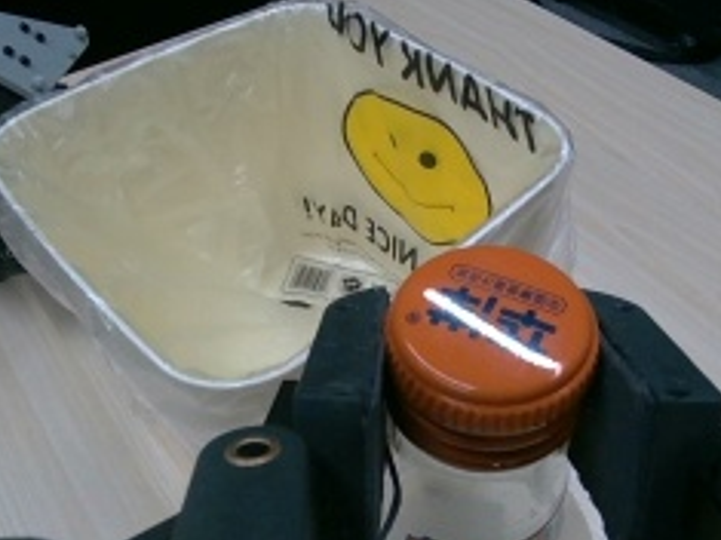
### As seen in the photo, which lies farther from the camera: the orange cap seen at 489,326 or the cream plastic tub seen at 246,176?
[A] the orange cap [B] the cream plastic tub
B

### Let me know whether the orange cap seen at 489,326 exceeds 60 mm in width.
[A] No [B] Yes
A

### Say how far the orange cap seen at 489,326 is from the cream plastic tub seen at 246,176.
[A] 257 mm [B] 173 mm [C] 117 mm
A

